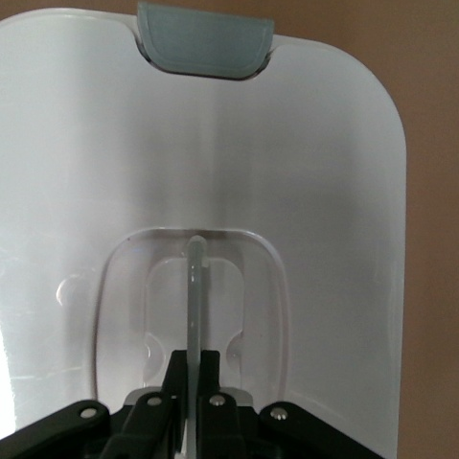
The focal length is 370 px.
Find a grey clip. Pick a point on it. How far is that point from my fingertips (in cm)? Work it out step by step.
Where the fingertips would meet: pixel (194, 373), depth ≈ 16.4 cm
Grey clip: pixel (186, 41), depth ≈ 18.9 cm
Forward = object depth − fingertip depth = 18.9 − 16.4 = 2.5 cm
Right of the fingertips ≈ -0.6 cm
Down from the fingertips ≈ -16.0 cm
Distance = √(forward² + right² + down²) = √(2.5² + (-0.6)² + (-16.0)²) = 16.2 cm
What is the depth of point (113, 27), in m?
0.186
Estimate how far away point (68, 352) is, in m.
0.183
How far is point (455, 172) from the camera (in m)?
0.395
